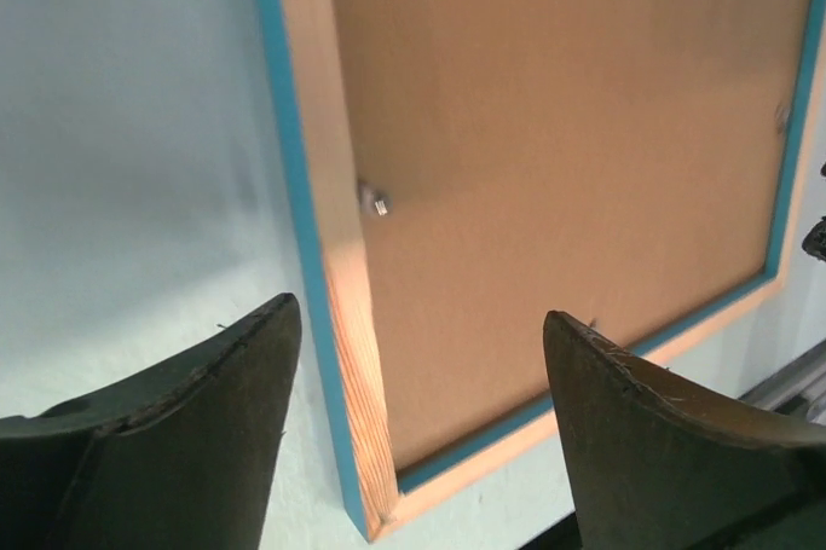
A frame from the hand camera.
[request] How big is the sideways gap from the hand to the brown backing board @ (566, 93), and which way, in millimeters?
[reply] right by 61 mm
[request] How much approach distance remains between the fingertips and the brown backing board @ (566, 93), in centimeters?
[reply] 11.0 cm
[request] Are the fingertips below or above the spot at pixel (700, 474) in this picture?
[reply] above
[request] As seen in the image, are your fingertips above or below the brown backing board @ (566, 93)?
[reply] below
